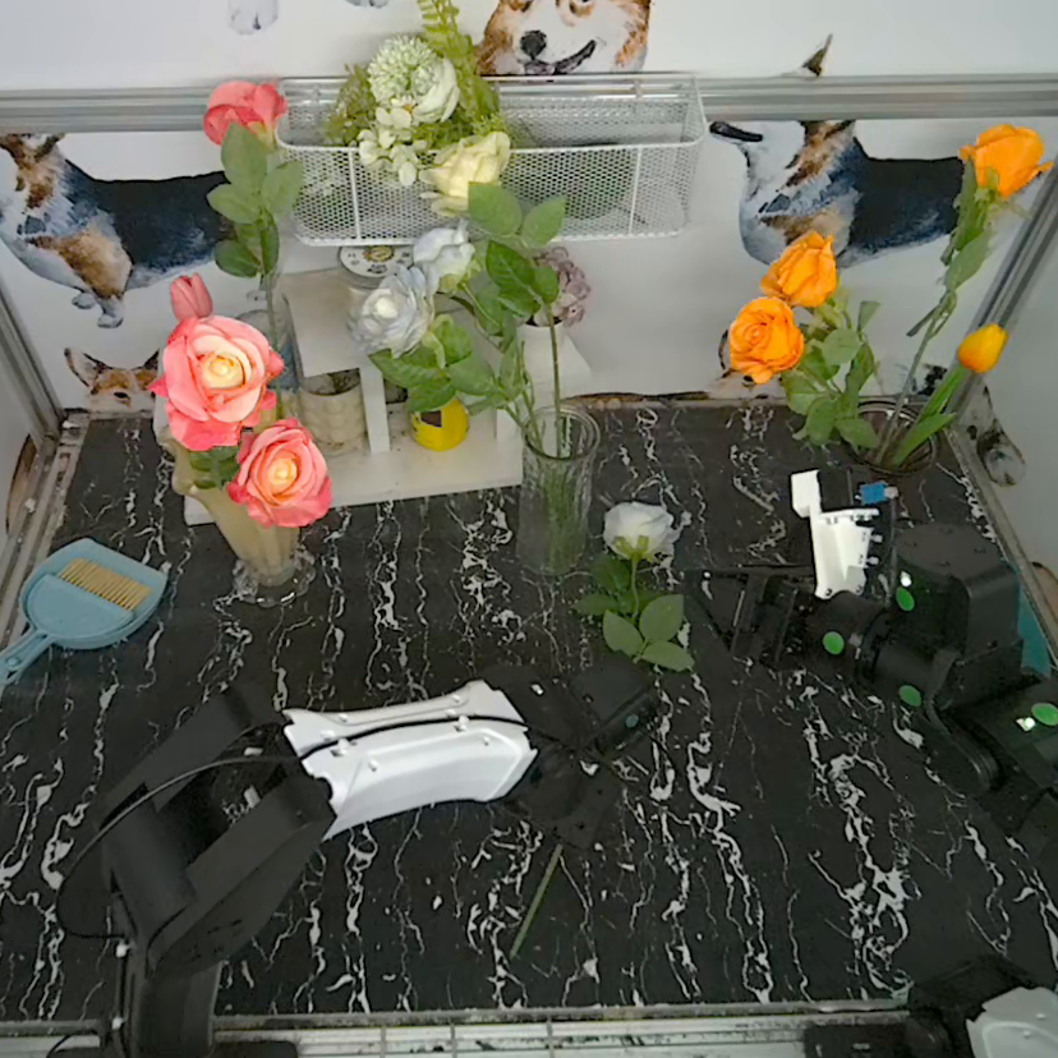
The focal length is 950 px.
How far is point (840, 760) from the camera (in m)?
0.936
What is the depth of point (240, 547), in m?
0.987
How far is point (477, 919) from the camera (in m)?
0.841
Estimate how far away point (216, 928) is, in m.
0.467
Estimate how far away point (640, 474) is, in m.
1.175
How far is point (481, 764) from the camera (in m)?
0.576
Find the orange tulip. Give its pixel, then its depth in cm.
(983, 346), 85.7 cm
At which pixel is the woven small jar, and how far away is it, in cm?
(332, 404), 113.6 cm
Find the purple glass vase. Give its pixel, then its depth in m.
(886, 438), 0.950 m
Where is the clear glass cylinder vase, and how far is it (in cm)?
(557, 451), 99.9 cm
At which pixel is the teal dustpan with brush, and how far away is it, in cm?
(83, 594), 104.6 cm
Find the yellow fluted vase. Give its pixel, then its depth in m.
(271, 570), 1.040 m
